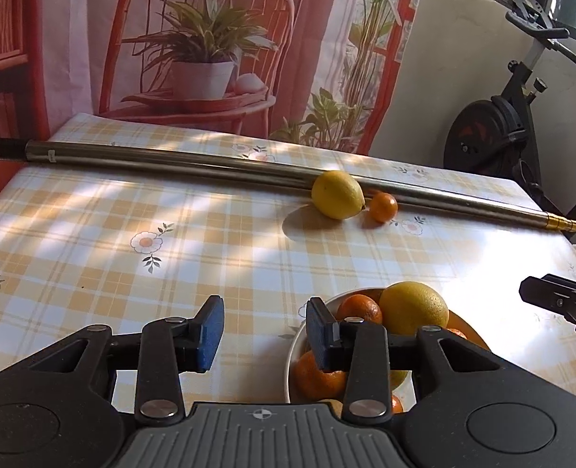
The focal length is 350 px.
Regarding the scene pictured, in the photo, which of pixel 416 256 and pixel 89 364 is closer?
pixel 89 364

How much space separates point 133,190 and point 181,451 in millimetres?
381

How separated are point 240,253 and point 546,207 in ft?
3.61

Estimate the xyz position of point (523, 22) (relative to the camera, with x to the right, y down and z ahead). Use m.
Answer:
(0.765, -0.654, 0.788)

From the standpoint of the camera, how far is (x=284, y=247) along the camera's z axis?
14.37 inches

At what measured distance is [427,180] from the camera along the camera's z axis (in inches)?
22.55

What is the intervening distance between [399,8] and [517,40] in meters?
0.91

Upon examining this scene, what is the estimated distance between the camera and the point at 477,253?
43.8cm

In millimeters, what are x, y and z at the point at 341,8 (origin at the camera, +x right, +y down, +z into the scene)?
(146, -565, 759)

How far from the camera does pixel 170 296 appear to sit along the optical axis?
0.29 metres

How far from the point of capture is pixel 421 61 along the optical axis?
136.7 centimetres

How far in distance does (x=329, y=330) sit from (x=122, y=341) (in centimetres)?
6.4

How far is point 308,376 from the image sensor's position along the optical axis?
0.23m

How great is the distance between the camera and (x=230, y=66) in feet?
2.24

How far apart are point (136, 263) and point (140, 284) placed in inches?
1.05

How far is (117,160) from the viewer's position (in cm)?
39.7

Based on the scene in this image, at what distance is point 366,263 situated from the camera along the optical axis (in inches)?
14.76

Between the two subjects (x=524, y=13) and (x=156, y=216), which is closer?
(x=156, y=216)

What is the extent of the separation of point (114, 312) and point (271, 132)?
2.387 feet

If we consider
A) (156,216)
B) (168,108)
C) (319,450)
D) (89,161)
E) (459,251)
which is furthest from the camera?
(168,108)

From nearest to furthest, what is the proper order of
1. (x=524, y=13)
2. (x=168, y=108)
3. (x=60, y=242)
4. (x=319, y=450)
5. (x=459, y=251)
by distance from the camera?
(x=319, y=450) → (x=60, y=242) → (x=459, y=251) → (x=168, y=108) → (x=524, y=13)

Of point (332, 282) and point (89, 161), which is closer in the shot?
point (332, 282)

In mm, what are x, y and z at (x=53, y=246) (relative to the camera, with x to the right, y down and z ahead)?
(-226, 14, 289)
